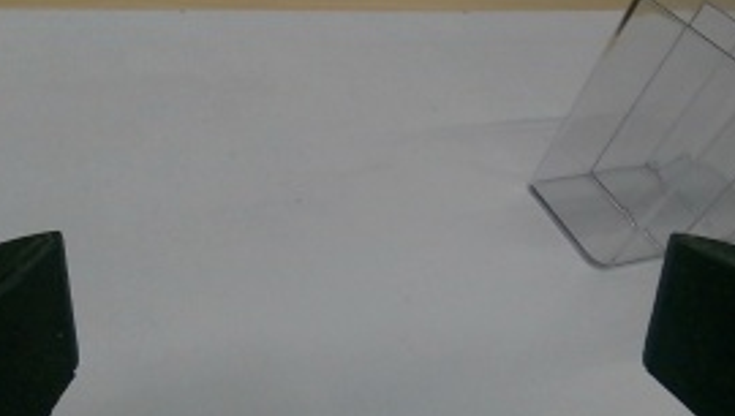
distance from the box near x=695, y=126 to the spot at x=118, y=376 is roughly 22.1 cm
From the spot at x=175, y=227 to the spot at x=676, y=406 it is 20.8 cm.
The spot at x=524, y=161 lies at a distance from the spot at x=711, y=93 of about 11.3 cm.
